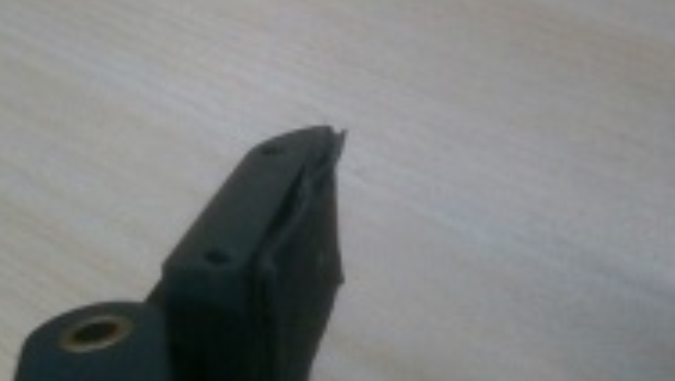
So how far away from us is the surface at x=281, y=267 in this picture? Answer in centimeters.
7 centimeters

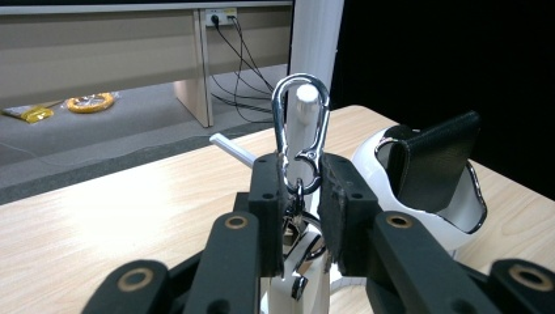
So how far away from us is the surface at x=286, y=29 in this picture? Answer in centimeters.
172 centimeters

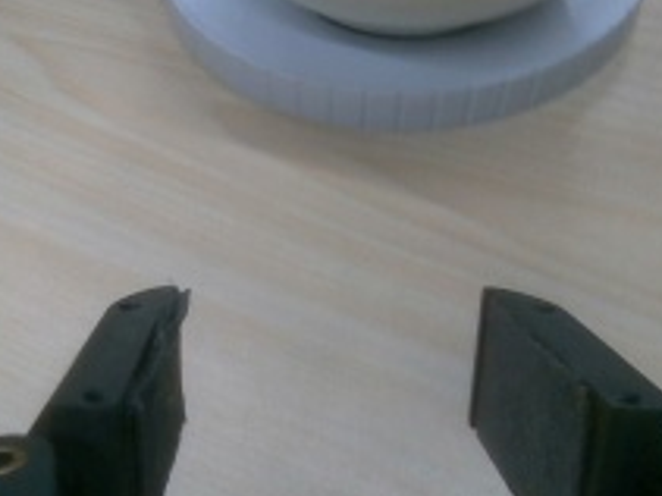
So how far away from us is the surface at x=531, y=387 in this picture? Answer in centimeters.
9 centimeters

